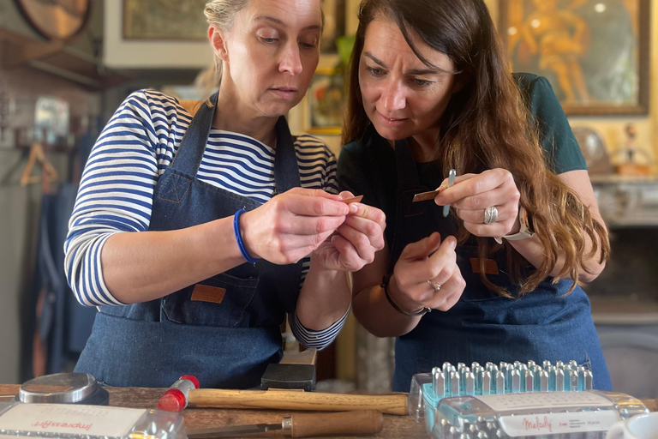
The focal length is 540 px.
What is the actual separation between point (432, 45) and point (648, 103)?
2754mm

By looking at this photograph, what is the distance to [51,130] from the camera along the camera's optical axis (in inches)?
114

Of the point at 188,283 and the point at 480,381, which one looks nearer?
the point at 480,381

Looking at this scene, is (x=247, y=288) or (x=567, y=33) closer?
(x=247, y=288)

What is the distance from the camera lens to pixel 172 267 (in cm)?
93

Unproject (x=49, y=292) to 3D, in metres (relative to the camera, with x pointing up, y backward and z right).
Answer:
(-0.38, -2.80, -1.44)

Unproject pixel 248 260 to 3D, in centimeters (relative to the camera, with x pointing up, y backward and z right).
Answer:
(-7, -92, -14)

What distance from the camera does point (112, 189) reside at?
102cm

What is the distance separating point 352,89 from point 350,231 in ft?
1.73

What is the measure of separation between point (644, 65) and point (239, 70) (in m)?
3.00

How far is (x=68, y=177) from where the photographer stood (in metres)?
3.03

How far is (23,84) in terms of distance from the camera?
9.15 feet

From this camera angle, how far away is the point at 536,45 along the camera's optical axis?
10.8 feet

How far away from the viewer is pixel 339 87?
3361 millimetres

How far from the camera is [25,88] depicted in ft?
9.20

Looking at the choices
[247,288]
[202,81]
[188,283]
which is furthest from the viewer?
[202,81]

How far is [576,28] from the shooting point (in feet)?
10.7

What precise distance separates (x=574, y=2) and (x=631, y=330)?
76.3 inches

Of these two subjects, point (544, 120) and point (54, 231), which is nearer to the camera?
point (544, 120)

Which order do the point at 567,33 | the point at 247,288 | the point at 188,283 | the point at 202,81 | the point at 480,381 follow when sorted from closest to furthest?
1. the point at 480,381
2. the point at 188,283
3. the point at 247,288
4. the point at 202,81
5. the point at 567,33

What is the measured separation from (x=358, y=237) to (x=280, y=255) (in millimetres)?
171

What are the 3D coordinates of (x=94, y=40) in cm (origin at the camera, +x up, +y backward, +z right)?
(108, -328, -142)

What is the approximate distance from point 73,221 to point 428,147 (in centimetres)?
83
